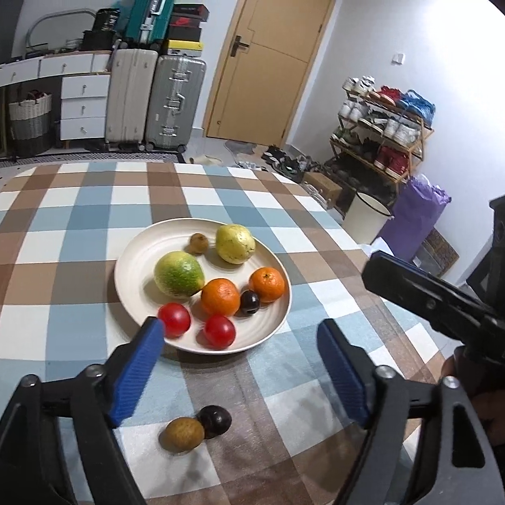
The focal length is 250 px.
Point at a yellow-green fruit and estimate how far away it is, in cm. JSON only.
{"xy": [234, 240], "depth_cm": 29.6}
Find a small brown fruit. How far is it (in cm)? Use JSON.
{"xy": [185, 433], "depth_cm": 14.2}
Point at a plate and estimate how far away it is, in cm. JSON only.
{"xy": [140, 295], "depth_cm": 24.8}
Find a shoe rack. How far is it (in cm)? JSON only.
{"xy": [417, 151], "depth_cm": 119.6}
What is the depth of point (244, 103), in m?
2.133
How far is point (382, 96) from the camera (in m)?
1.152
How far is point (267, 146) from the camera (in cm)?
254.9
